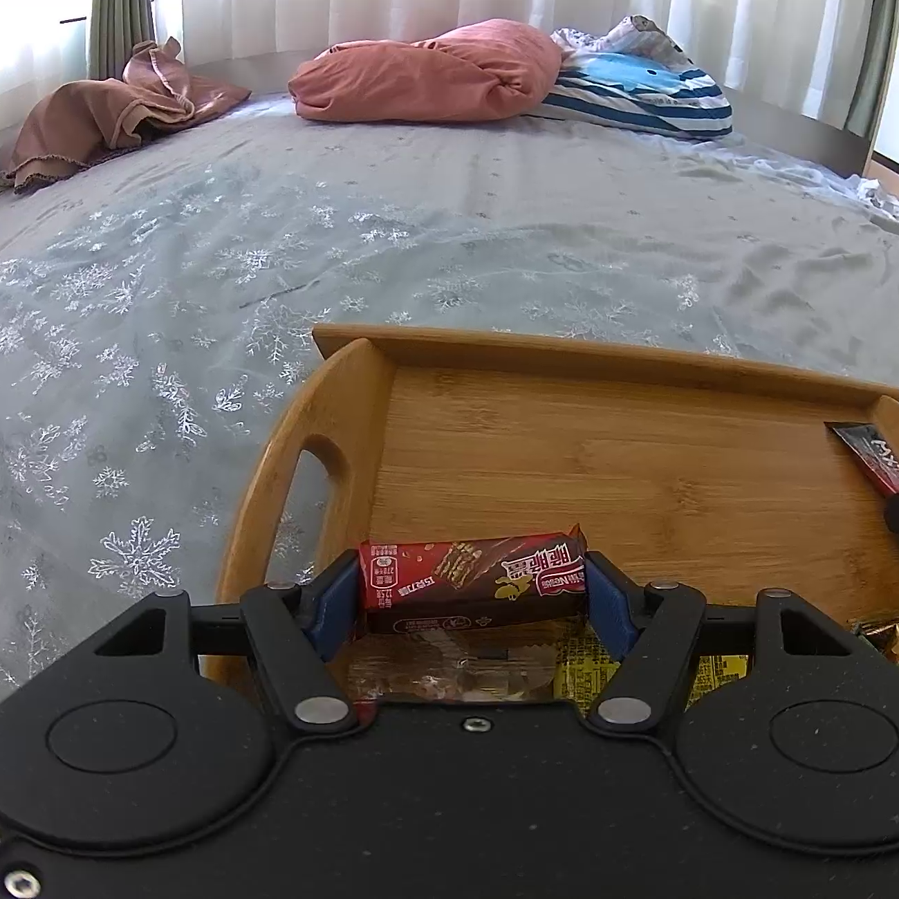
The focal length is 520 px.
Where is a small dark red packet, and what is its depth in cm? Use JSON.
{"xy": [462, 585], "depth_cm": 13.4}
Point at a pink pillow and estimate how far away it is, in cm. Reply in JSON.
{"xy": [488, 70], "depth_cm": 73.8}
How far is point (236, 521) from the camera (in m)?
0.14
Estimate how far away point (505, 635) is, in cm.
14.4
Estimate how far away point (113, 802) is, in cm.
3.5
